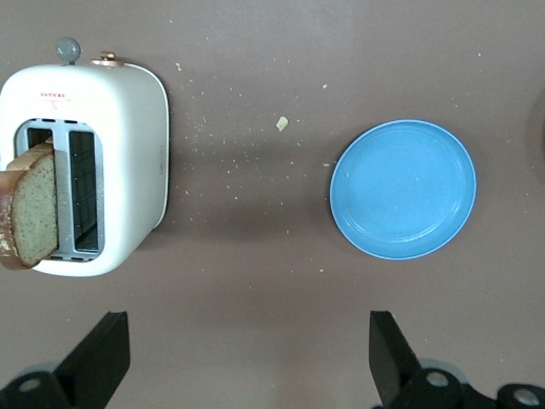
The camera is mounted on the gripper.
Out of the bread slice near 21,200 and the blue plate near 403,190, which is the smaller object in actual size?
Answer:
the bread slice
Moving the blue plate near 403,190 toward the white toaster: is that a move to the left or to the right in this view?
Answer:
left
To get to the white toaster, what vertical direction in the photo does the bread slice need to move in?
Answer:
up
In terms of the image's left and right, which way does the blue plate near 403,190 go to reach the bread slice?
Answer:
left
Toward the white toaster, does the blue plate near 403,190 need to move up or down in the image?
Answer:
up
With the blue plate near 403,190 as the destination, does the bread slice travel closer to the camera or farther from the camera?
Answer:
farther
